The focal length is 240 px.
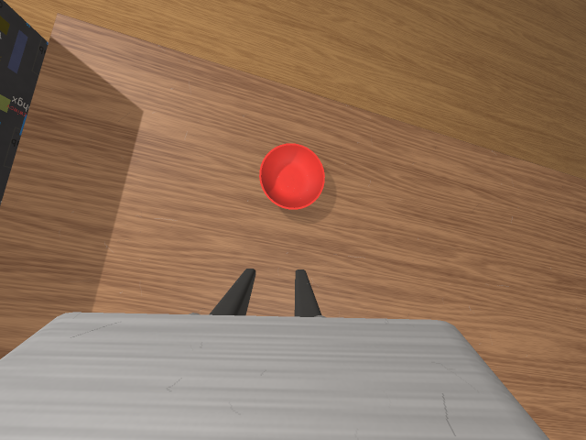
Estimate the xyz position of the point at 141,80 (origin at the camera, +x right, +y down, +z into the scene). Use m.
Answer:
(-0.248, -0.229, 0.397)

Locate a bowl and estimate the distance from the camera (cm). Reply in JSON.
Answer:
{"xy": [291, 176], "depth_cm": 43.4}

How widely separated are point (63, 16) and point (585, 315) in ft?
3.86

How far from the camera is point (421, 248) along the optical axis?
48.2cm

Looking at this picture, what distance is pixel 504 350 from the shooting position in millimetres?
509

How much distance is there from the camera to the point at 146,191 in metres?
0.39

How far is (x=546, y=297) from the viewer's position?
53.5 cm

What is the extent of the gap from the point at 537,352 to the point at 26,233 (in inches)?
38.49

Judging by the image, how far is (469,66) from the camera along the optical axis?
130.0 cm

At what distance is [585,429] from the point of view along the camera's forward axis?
542 mm

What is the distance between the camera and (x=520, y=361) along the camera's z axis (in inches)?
20.32

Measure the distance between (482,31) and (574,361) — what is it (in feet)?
5.29

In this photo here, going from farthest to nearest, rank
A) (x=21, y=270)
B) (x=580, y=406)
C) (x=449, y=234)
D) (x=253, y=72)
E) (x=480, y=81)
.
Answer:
1. (x=480, y=81)
2. (x=253, y=72)
3. (x=580, y=406)
4. (x=449, y=234)
5. (x=21, y=270)

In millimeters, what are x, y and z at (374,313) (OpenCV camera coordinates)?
(155, 176, 458)

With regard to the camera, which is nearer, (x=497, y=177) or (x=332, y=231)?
(x=332, y=231)

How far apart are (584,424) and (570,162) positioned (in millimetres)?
1521

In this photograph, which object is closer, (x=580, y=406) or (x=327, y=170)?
(x=327, y=170)

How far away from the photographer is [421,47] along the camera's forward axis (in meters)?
1.25
